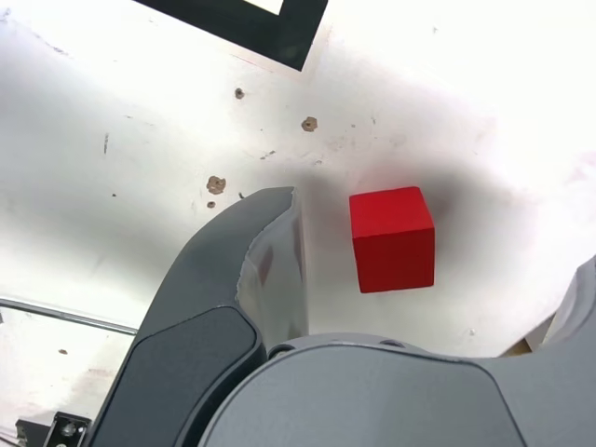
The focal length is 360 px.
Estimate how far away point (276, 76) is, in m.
0.174
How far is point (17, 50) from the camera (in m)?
0.174
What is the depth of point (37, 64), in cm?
17.7
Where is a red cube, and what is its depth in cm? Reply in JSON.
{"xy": [391, 238], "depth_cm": 17.5}
